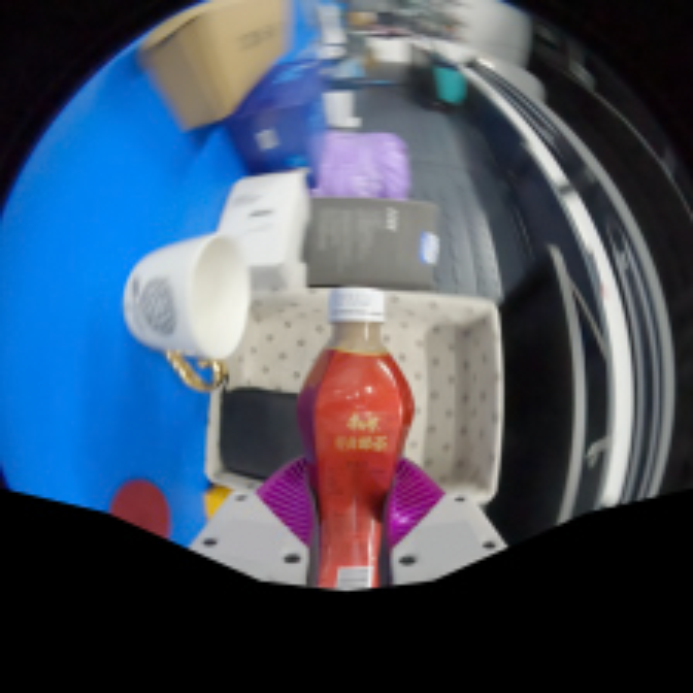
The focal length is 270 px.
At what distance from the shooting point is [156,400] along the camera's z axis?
196 mm

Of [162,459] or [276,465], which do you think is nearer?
[162,459]

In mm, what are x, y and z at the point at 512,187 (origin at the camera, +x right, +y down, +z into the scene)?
(567, -546, 680)

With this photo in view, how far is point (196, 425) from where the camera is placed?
0.264 metres

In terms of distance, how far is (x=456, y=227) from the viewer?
2.137ft

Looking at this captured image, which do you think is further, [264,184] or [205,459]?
[264,184]

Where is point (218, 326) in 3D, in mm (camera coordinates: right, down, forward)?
(-103, -15, 197)

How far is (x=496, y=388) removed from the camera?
28.4 centimetres

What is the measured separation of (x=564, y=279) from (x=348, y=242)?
0.318m

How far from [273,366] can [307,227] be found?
20.9cm

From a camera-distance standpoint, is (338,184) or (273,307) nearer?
(273,307)

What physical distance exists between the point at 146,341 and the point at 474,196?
0.886 m

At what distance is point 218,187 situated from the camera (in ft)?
0.863

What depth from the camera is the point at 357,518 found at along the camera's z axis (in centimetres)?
10.6

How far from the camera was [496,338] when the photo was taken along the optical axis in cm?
29.7

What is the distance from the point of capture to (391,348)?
37.9cm

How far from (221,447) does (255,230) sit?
26.2 centimetres
